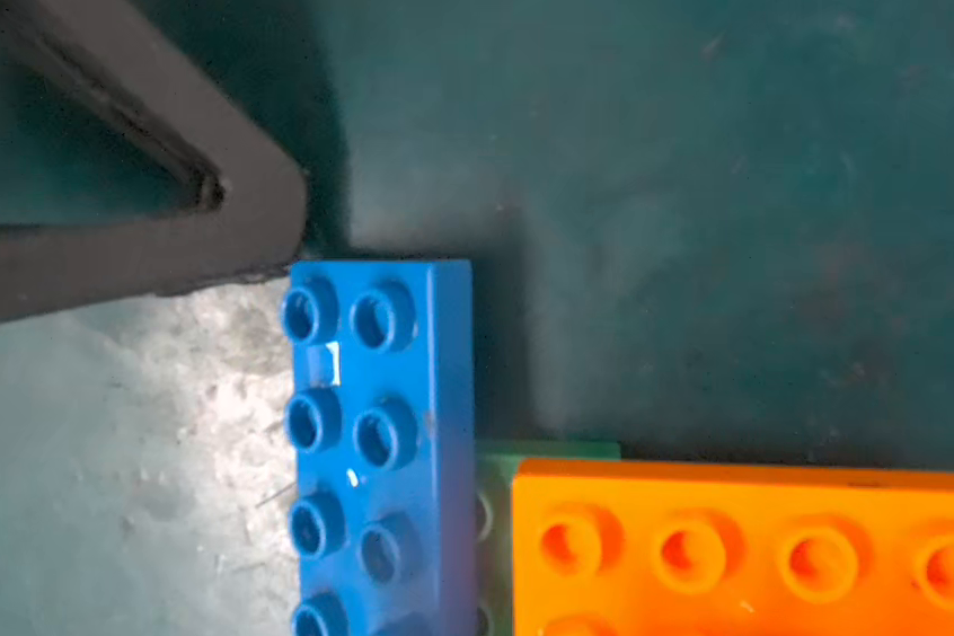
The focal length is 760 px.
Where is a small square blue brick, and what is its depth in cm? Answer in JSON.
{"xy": [378, 320], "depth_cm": 12.0}
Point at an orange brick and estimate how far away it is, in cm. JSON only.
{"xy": [800, 598], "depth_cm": 10.2}
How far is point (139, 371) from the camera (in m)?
0.150
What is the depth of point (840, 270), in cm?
12.2
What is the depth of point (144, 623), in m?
0.153
